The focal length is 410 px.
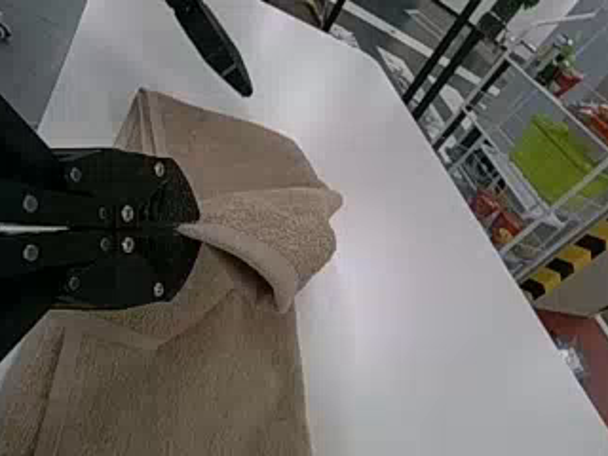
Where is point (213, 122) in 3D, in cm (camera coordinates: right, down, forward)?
(-9.4, -11.1, 44.3)

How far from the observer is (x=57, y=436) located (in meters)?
0.222

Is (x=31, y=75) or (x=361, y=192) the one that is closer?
(x=361, y=192)

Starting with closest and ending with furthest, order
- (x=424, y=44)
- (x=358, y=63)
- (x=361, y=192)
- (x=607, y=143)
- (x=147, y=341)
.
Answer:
(x=147, y=341) → (x=361, y=192) → (x=358, y=63) → (x=607, y=143) → (x=424, y=44)

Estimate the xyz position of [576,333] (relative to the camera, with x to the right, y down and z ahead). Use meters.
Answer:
(1.653, 0.641, 2.357)

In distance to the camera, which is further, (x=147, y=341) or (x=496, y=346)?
(x=496, y=346)

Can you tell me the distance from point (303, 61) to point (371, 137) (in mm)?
212

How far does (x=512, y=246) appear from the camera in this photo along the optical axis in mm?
1507

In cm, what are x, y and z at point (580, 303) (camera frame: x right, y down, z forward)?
(166.1, 45.2, 233.4)

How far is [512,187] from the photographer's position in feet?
6.417

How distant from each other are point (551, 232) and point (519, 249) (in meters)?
0.543

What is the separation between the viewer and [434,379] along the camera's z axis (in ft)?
1.227

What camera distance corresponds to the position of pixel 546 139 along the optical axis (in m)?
1.468

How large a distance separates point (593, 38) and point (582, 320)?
1693 millimetres

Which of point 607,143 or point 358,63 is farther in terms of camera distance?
point 607,143

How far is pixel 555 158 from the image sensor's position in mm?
1431

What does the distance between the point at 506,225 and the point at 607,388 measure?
1317 millimetres

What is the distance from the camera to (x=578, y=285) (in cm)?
218.3

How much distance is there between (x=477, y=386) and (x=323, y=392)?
0.178m

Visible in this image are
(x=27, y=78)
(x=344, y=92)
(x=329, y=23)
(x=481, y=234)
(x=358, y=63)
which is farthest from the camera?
(x=329, y=23)

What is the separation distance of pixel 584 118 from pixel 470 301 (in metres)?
1.307

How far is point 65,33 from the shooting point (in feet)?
6.113

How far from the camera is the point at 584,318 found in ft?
8.283
